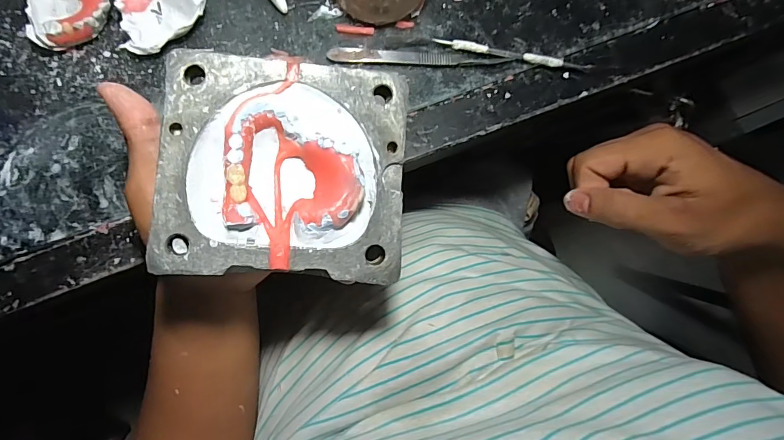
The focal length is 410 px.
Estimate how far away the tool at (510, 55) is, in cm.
31.3
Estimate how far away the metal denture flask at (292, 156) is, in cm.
21.7
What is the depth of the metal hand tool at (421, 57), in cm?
31.4
